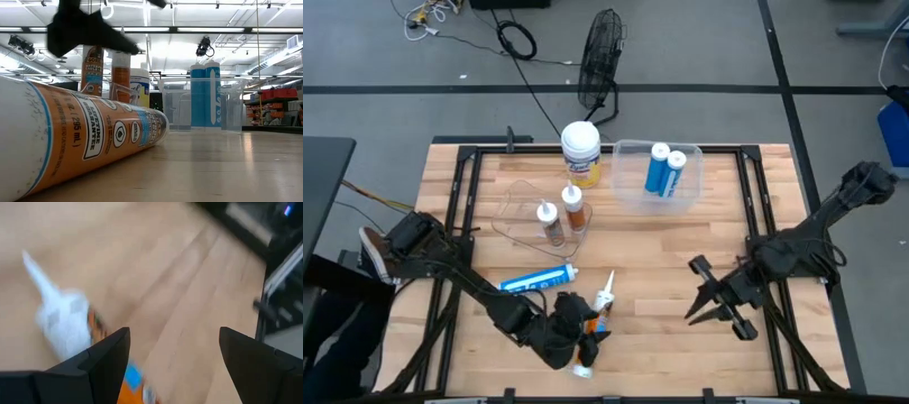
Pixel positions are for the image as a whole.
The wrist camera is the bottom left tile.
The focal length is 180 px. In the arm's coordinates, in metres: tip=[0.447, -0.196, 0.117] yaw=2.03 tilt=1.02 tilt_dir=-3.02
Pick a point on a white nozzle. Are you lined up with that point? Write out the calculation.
White nozzle: pixel (57, 316)
Spot straight below the gripper: (130, 366)
Gap right in the picture ~ -0.070 m
Gap up in the picture ~ 0.034 m
Picture right, in the arm's axes = (cos(yaw), sin(yaw)) = (cos(2.03), sin(2.03)) = (-0.443, 0.896)
Picture up, in the arm's axes = (-sin(yaw), cos(yaw)) = (-0.896, -0.443)
Move = gap right * picture right + gap up * picture up = -0.070 * (-0.443, 0.896) + 0.034 * (-0.896, -0.443) = (0.001, -0.078) m
Goal = tip + move = (0.447, -0.196) + (0.001, -0.078) = (0.448, -0.274) m
Length of the move = sqrt(0.001**2 + (-0.078)**2) = 0.078 m
Lined up (within 0.02 m)? 0.078 >= 0.02, so no
